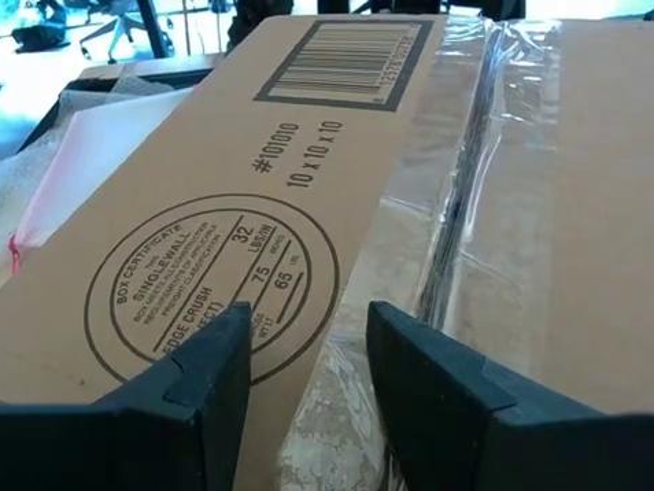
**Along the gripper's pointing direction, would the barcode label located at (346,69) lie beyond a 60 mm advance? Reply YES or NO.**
YES

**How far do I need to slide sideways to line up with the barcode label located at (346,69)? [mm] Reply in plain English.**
My estimate is 31 mm right.

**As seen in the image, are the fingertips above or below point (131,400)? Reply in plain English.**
The fingertips appear above point (131,400) in the image.

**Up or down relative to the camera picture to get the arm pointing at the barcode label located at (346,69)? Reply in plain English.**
Camera frame says up.

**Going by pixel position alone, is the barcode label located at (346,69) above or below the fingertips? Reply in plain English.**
The barcode label located at (346,69) appears above the fingertips in the photo.

